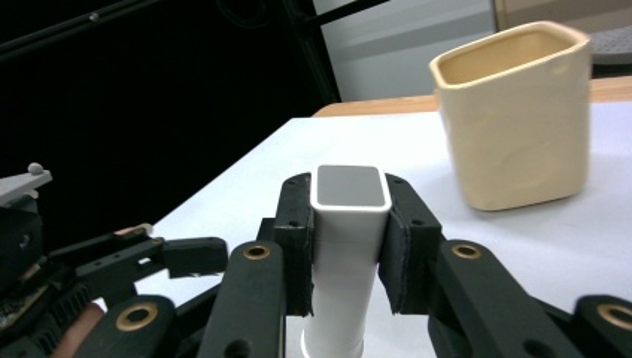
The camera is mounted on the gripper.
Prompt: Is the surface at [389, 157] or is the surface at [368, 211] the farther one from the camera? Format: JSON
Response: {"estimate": "surface at [389, 157]"}

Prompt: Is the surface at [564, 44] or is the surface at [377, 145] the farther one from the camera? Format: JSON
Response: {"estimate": "surface at [377, 145]"}

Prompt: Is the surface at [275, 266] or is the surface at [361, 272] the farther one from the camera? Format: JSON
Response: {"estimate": "surface at [361, 272]"}

